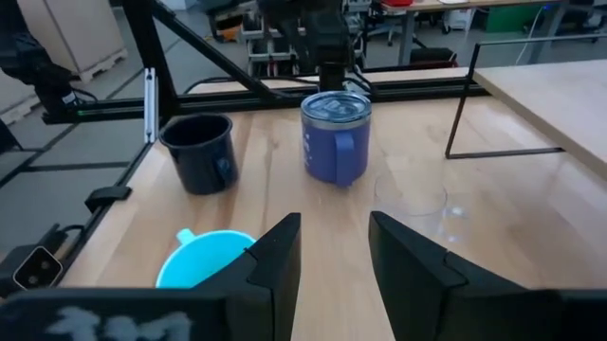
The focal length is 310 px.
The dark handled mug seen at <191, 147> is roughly 80 mm across.
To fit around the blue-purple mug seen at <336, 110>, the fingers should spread 90 mm.
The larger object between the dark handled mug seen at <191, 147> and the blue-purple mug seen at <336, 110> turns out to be the blue-purple mug.
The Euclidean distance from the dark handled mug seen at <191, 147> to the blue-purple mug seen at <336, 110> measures 201 mm.
